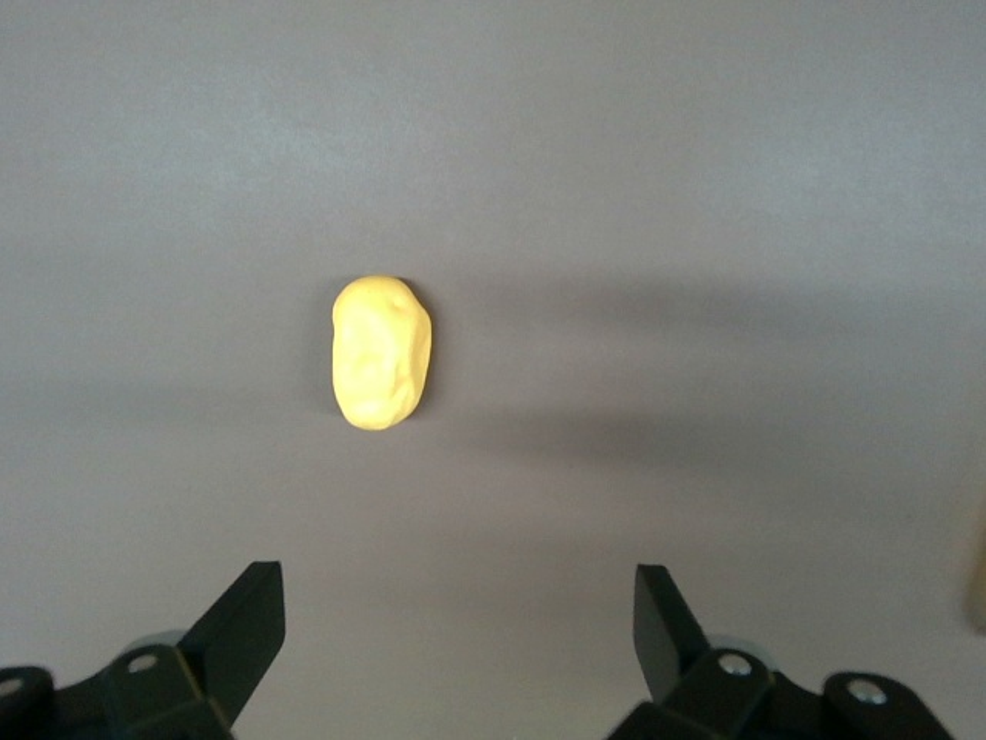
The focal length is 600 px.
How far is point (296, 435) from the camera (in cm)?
40.5
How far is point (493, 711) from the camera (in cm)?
45.3
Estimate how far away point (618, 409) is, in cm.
39.4
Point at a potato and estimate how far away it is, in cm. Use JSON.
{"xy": [379, 355], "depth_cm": 33.8}
